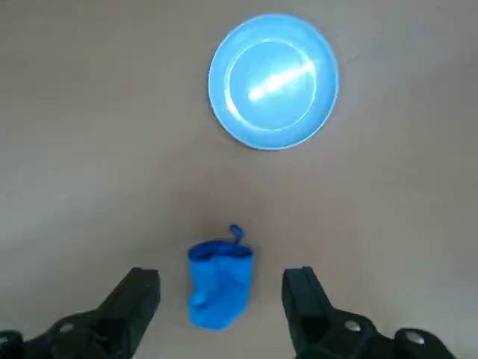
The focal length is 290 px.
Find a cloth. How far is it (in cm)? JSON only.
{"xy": [219, 283], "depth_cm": 49.6}
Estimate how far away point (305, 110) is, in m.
0.461
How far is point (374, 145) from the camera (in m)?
0.482
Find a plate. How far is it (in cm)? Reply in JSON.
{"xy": [272, 81], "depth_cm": 45.2}
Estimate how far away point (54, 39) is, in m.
0.445
